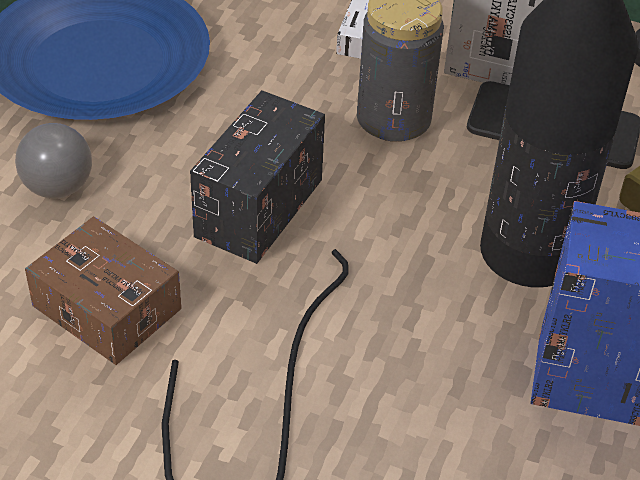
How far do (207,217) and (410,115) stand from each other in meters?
0.225

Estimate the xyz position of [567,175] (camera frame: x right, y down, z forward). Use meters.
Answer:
(0.193, -0.050, 0.979)

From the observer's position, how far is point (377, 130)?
1.185 m

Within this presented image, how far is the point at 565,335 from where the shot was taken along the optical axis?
924 millimetres

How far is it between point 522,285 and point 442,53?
0.319 meters

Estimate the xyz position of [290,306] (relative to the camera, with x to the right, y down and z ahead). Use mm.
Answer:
(-25, 56, 1052)

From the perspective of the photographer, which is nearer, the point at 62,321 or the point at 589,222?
the point at 589,222

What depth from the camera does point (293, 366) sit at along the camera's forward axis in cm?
100.3

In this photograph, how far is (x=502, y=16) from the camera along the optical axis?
119.8cm

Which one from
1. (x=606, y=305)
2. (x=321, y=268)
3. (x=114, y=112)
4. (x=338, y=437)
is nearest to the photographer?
(x=606, y=305)

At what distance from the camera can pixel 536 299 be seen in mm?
1067

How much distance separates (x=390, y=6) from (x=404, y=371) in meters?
0.331

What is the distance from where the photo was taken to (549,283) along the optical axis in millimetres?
1074

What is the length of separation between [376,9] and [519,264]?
25.9 centimetres

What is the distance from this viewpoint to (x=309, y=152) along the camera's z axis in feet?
3.601

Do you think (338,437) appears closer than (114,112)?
Yes

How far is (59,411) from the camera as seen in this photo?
97.1 cm
